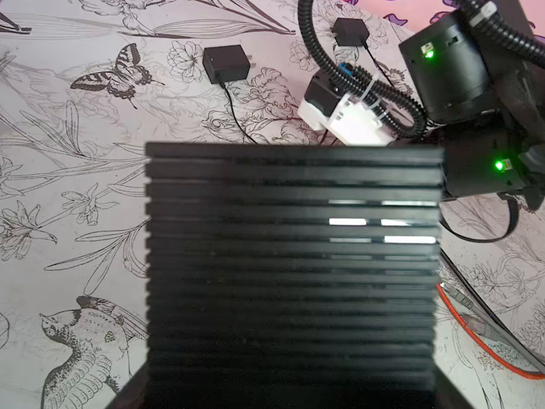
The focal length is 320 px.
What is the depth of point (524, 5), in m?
0.578
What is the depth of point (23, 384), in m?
0.227
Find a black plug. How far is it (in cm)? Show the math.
Position in the image: (349, 29)
Endpoints: (332, 31), (369, 32)
Size in the image = sqrt((369 - 332)^2 + (32 - 31)^2) = 37 px
Actual size ≈ 6.0 cm
Depth = focal length * actual size / size in the image = 320 * 6.0 / 37 = 51.9 cm
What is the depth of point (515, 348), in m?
0.384
